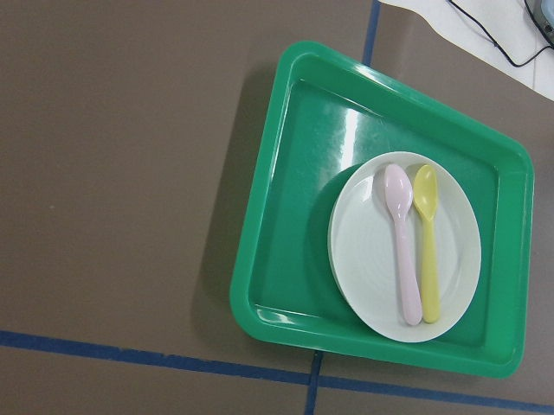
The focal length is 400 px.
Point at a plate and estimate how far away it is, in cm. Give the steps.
Pixel: (362, 252)
Endpoints: (404, 152), (404, 341)
Span in the image = 341 - 152 = 189 px
True span ≈ 18.4 cm
Depth = focal length * true span / span in the image = 400 * 18.4 / 189 = 38.9 cm
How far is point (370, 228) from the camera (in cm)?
39.4
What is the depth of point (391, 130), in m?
0.42
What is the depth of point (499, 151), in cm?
45.7
